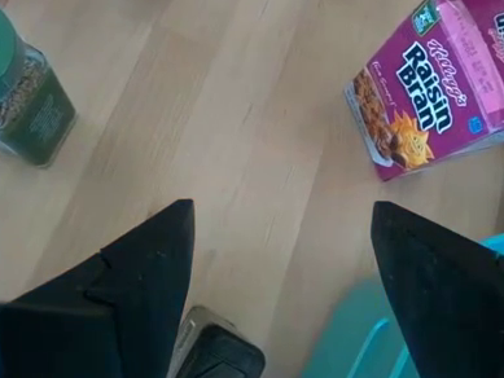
L/R of the pink raisin-bran box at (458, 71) w.r.t. gripper - right
the pink raisin-bran box along-axis offset from the gripper tips - 95 millimeters
in-hand camera vertical offset from the gripper's centerline to the pink raisin-bran box - up 22 millimeters
